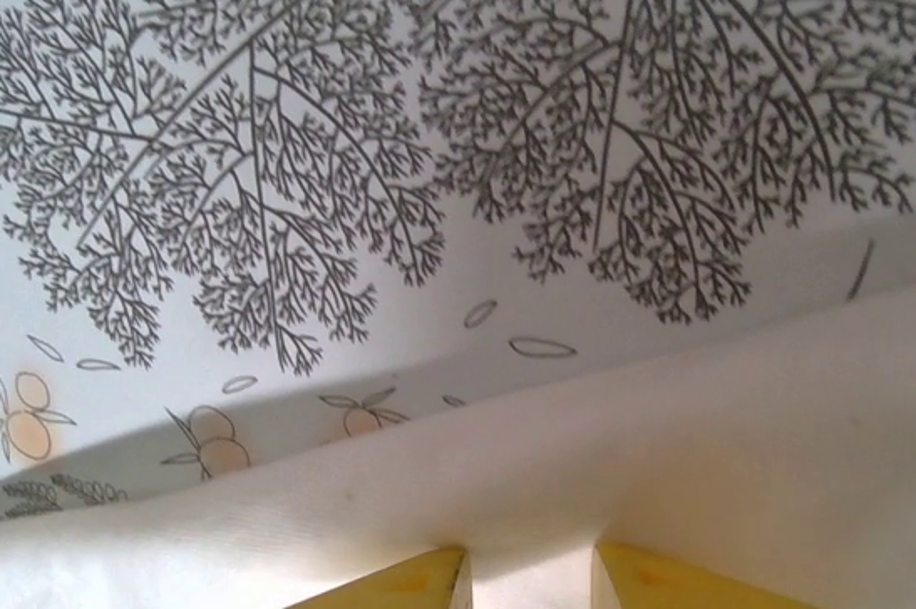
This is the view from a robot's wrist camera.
Does the robot need to move its hand up or down, as its camera sees things, to point at the fabric seen at x=848, y=460?

up

How far is the fabric seen at x=848, y=460 displaced sideways from the gripper fingers? Roughly is fine. Say it as you would aloud.

right by thirty-nine millimetres

